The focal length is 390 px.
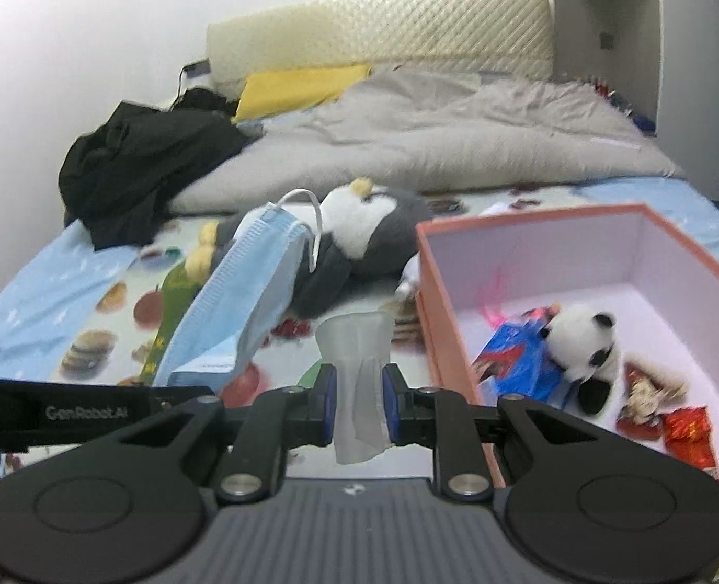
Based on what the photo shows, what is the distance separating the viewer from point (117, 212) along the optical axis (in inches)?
28.64

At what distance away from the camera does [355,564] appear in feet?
0.14

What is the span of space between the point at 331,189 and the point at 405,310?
1.059ft

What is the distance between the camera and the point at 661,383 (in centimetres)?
28.1

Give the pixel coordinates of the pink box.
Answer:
(695, 271)

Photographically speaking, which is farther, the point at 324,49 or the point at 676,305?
the point at 324,49

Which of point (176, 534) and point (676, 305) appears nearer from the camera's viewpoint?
point (176, 534)

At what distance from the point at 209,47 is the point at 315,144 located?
145.0cm

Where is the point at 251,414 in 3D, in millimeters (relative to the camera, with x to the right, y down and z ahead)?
(-25, 28, 83)

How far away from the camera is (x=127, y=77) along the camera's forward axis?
1613mm

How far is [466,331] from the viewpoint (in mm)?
431

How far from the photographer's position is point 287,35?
1663 mm

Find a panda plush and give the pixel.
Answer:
(585, 344)

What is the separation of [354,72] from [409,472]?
184.1cm

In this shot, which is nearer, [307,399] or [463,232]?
[307,399]

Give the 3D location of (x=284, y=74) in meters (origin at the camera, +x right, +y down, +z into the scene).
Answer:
(-0.379, -1.100, 1.722)

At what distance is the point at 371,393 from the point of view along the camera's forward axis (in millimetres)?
144

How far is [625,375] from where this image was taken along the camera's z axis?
1.005 ft

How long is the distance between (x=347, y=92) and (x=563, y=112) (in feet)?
2.37
